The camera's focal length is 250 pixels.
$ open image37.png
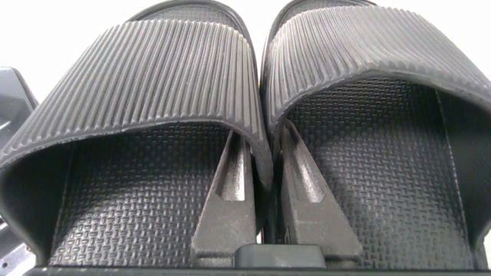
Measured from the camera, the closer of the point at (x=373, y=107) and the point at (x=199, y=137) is the point at (x=199, y=137).
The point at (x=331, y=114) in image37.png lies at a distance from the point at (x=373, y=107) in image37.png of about 3 cm.
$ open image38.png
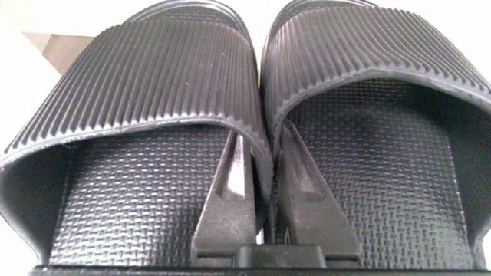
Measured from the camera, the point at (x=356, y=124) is 14 cm away.
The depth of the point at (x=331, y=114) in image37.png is 14 cm.
